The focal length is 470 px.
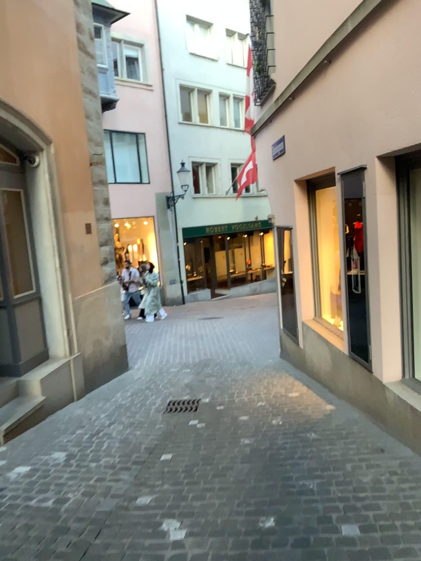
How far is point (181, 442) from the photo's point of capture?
3.81 metres

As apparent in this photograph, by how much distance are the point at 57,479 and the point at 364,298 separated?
2.87 m

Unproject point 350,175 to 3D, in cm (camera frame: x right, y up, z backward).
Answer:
(125, 88, -415)

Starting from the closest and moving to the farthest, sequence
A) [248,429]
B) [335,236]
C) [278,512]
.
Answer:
[278,512], [248,429], [335,236]

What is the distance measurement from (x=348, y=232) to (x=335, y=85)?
1.29 meters

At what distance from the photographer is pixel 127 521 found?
2604 millimetres

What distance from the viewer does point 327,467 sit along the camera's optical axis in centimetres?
307

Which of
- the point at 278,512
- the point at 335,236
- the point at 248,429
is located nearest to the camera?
the point at 278,512

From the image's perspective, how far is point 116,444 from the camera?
382cm

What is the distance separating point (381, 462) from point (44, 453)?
98.3 inches

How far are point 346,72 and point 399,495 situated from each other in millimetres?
3133

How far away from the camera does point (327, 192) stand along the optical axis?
4.76 meters

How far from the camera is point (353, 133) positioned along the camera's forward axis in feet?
12.3

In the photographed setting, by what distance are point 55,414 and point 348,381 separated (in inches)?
115

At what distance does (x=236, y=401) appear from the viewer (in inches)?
189

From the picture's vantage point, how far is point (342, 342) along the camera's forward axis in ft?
14.9

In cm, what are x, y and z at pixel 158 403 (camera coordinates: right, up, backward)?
(-54, -136, -495)

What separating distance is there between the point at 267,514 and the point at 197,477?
2.28 feet

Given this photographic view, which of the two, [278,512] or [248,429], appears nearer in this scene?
[278,512]

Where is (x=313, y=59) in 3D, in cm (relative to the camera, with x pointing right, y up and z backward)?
(98, 203, -443)

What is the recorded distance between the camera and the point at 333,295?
4.61 meters
